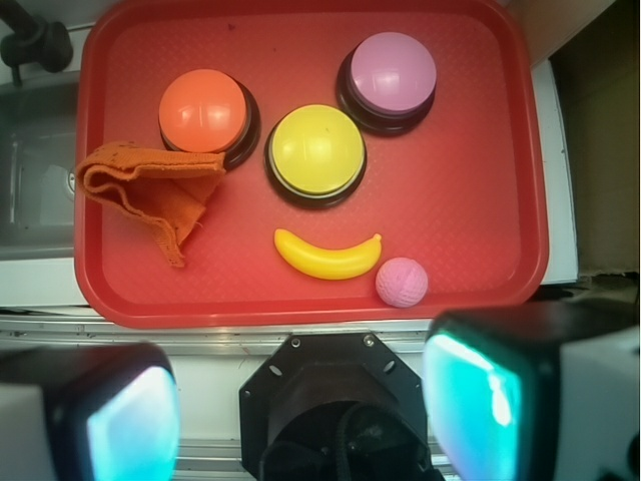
please estimate depth for point (x=155, y=237)
I need it in centimeters. Answer in JSON.
Answer: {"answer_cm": 27.1}
Guess how far point (x=445, y=230) is from the lens. I need it in centimeters. Answer in JSON.
Answer: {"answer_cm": 29.0}
Along the viewing direction, how far away is point (x=92, y=16)? I need it in centimeters. Answer in JSON.
Answer: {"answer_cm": 28.4}
Point (x=350, y=271) or point (x=137, y=166): which one is farther away from the camera? Answer in JSON.
Answer: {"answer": "point (x=350, y=271)"}
What depth would a depth sensor at the camera report for point (x=31, y=110)? I need it in centimeters. Answer in JSON.
Answer: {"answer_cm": 28.3}
Please give distance of point (x=137, y=166) from point (x=155, y=237). I need it in centimeters. Answer in JSON.
Answer: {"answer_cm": 8.1}
If I'm looking through this camera, how far away is point (x=608, y=236)? I need it in centimeters. Answer in JSON.
Answer: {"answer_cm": 26.9}
